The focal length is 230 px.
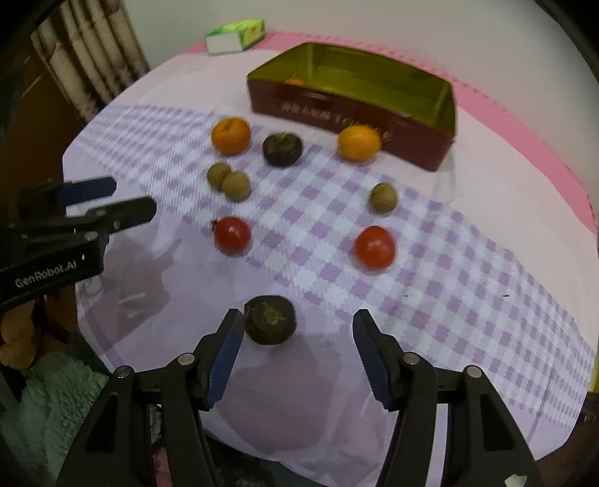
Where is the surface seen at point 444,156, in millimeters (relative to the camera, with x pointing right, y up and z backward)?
(142, 97, -178)

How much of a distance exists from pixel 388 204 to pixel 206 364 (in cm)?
16.1

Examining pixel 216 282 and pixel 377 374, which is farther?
pixel 216 282

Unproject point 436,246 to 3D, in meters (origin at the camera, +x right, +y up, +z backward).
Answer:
(0.115, 0.007, -0.168)

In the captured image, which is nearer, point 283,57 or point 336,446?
point 336,446

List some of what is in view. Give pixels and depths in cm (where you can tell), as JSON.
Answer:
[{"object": "curtain", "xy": [85, 63]}, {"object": "table", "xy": [318, 193], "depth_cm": 19.1}]

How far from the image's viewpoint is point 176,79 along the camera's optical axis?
0.316 m

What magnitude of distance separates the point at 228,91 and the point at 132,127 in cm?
17.2

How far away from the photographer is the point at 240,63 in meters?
0.315

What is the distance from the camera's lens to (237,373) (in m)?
0.141

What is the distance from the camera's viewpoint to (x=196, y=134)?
0.750 feet

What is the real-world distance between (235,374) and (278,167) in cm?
17.8

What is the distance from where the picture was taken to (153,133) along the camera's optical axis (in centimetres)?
24.7

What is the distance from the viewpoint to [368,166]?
0.203m

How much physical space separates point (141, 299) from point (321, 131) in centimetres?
23.9

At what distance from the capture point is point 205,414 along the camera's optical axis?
0.129m

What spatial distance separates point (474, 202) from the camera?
18.4cm

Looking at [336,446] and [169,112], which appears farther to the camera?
[169,112]
